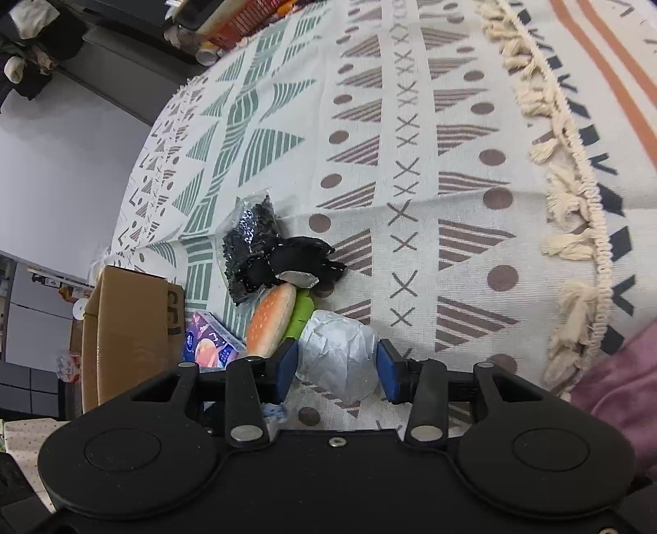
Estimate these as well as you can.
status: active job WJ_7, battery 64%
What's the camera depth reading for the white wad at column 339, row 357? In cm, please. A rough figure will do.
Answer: The camera is 13 cm from the white wad at column 339, row 357.
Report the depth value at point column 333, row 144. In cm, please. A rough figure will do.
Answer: Roughly 24 cm.
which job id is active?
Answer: The active job is WJ_7.
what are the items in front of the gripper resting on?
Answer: They're on a light patterned cloth with triangles, dots and a tasselled trim.
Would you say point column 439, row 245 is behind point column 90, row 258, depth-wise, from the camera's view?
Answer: No
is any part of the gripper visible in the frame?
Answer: Yes, its black jaws are visible along the bottom.
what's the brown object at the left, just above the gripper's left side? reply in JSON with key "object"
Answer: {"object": "cardboard box"}
